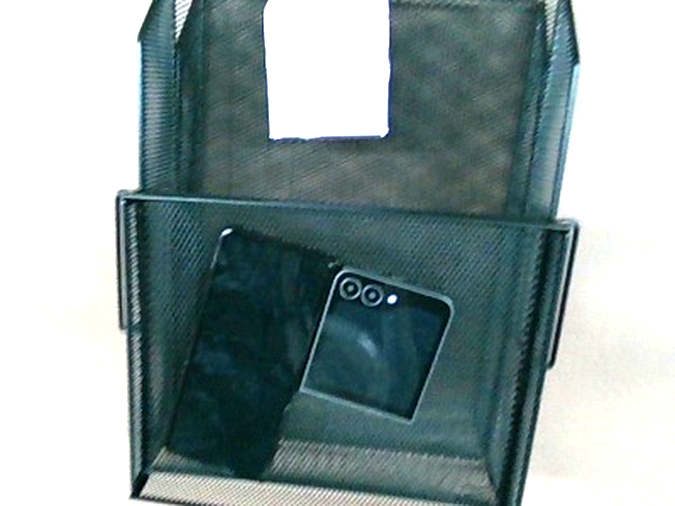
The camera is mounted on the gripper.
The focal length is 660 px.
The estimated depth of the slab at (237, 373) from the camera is 40.3 cm.
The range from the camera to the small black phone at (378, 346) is 39.0 cm.
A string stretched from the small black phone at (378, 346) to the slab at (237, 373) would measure 8.9 cm.
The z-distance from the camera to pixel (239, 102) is 49.9 cm.
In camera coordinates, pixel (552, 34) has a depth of 42.7 cm.
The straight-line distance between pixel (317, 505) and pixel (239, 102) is 29.6 cm.
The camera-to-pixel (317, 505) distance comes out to 41.1 cm.
